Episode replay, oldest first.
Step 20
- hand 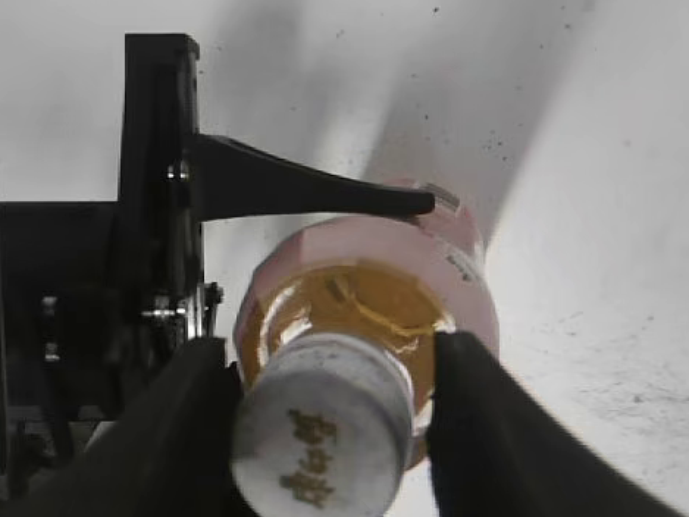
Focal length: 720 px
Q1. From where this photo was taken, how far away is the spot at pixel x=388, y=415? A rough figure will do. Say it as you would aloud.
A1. eleven centimetres

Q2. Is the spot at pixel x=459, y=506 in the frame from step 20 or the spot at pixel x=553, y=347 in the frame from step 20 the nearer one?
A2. the spot at pixel x=459, y=506 in the frame from step 20

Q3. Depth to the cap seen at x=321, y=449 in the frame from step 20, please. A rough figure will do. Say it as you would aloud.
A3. eleven centimetres

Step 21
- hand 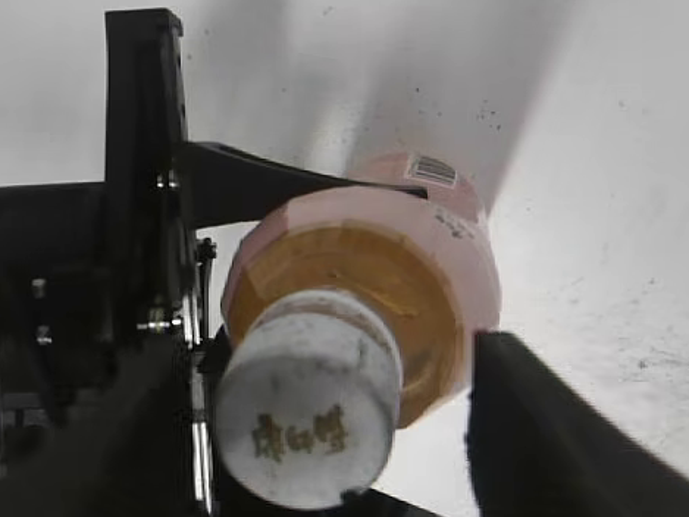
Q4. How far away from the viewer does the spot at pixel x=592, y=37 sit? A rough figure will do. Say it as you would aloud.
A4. twenty-nine centimetres

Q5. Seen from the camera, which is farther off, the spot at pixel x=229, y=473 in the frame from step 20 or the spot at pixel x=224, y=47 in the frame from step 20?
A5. the spot at pixel x=224, y=47 in the frame from step 20

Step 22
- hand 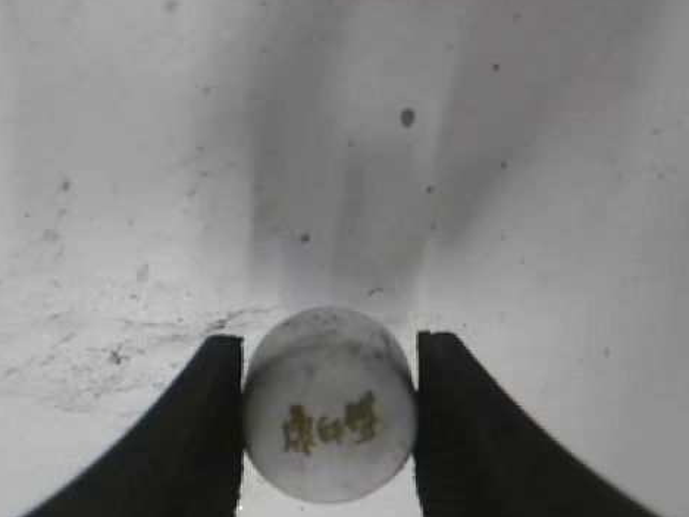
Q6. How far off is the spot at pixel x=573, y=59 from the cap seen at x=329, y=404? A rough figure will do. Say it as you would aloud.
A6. seven centimetres

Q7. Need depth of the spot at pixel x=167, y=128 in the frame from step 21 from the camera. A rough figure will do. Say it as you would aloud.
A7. twenty-one centimetres

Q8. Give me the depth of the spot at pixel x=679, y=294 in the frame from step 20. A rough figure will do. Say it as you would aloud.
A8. thirty-one centimetres

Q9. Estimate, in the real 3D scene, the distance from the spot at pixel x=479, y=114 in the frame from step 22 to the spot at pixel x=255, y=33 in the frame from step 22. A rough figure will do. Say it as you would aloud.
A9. four centimetres

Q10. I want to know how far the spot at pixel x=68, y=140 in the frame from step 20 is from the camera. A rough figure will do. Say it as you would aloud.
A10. thirty-five centimetres

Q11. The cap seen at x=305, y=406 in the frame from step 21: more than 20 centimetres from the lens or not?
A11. no

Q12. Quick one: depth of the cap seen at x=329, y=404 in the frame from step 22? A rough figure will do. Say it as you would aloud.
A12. eleven centimetres

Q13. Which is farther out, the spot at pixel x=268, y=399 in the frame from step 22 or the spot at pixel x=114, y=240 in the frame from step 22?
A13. the spot at pixel x=114, y=240 in the frame from step 22

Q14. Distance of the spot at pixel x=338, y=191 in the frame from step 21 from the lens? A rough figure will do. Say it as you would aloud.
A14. seventeen centimetres

